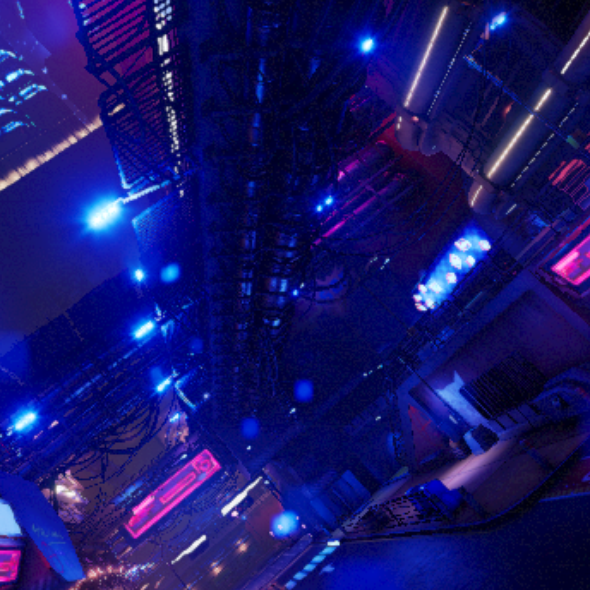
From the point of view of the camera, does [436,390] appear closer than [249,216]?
No

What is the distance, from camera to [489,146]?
2519 cm

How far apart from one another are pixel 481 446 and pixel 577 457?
30.8ft

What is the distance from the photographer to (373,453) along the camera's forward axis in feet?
141

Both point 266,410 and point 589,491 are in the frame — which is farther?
point 266,410

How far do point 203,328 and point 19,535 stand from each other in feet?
40.0

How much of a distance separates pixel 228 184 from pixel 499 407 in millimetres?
14707

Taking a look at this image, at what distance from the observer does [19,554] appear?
61.0ft

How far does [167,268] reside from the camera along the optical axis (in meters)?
18.3

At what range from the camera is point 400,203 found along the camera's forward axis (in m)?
44.1

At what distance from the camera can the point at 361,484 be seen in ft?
137

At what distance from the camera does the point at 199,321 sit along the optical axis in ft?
79.6

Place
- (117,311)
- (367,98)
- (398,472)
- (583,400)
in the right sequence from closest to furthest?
1. (583,400)
2. (117,311)
3. (367,98)
4. (398,472)

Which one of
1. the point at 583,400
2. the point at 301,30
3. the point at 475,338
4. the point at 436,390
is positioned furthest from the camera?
the point at 436,390

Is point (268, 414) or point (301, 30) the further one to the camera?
point (268, 414)

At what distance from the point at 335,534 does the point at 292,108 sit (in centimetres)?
3230

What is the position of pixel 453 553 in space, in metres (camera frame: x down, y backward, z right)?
(7.78, -16.14, 4.65)

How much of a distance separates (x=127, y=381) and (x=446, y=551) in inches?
865

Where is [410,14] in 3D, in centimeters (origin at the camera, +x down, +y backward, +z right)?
(-1090, -2502, 433)

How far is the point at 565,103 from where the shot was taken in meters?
21.0

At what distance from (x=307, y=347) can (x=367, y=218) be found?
43.1 ft

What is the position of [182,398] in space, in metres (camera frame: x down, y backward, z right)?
(5.83, -29.15, -6.29)

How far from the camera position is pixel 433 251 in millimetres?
44394
